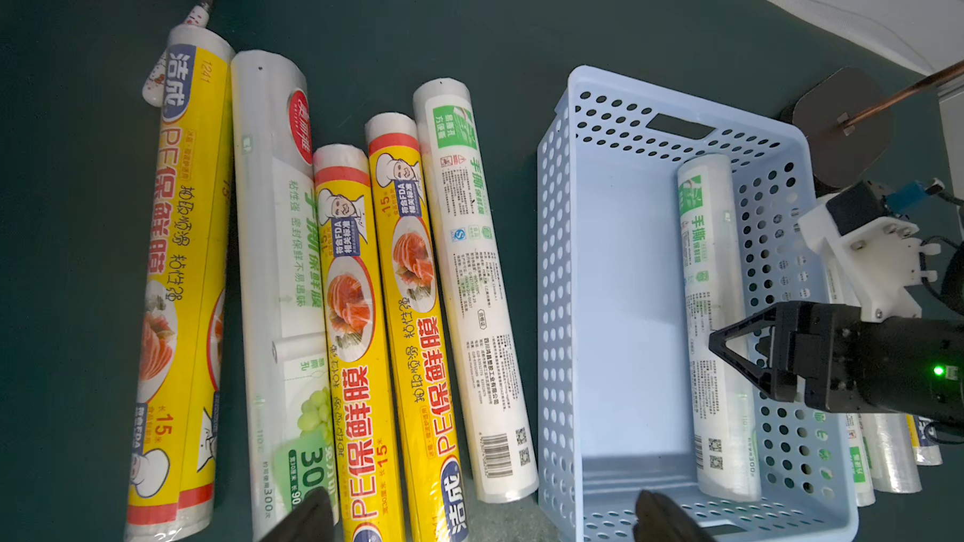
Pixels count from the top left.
<question>Would the white roll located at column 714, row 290 be on the right or left hand side of a person looking over the camera's shoulder? Format: JSON</question>
<answer>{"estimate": "right"}</answer>
<question>Which way should the white roll slide to reach the farther side edge of the photo, left or right? Format: JSON</question>
<answer>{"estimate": "left"}</answer>
